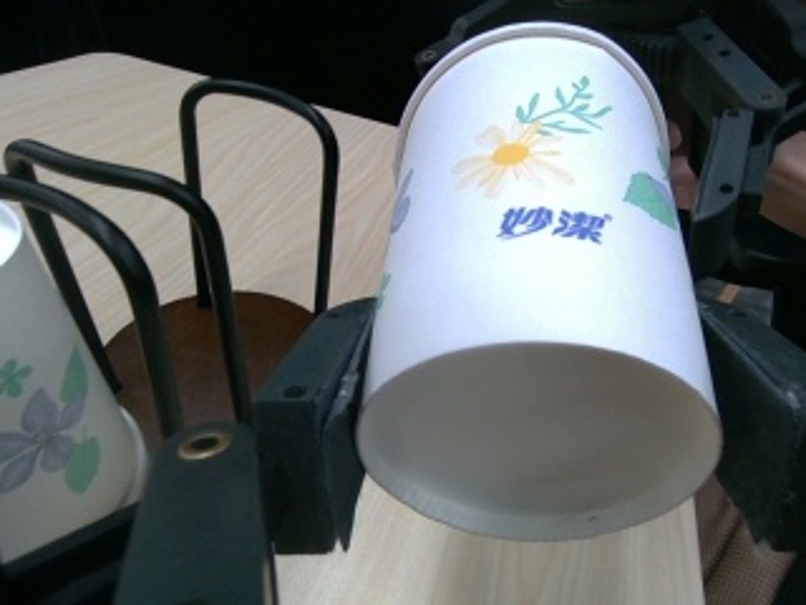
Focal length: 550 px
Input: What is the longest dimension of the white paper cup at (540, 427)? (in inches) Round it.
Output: 3 in
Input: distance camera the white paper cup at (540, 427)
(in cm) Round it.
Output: 7 cm
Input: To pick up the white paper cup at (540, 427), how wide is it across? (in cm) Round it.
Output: 4 cm
